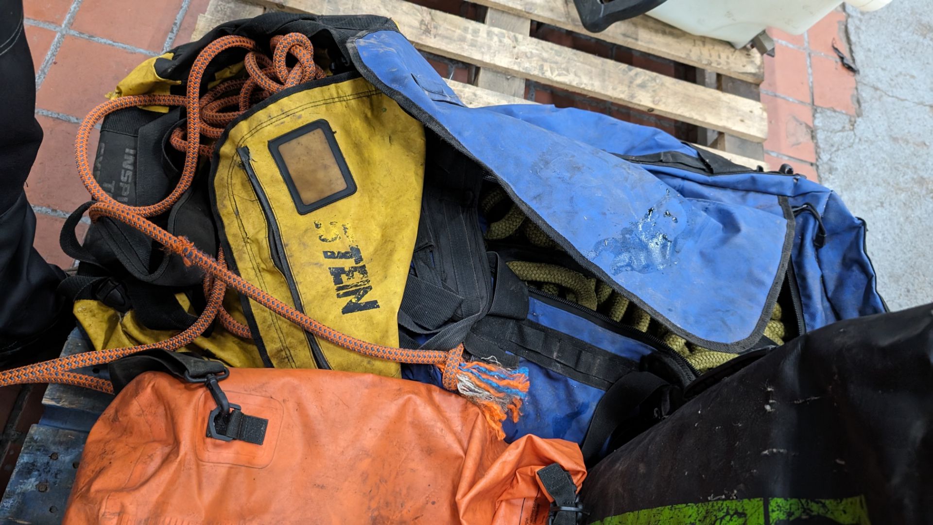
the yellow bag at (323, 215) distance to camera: 34.9 inches.
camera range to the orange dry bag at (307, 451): 30.1 inches.
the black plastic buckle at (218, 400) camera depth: 29.4 inches.
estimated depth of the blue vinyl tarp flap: 33.3 inches.
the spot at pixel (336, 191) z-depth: 35.1 inches.
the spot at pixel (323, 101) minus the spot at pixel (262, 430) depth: 6.2 inches.
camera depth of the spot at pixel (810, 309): 39.2 inches.
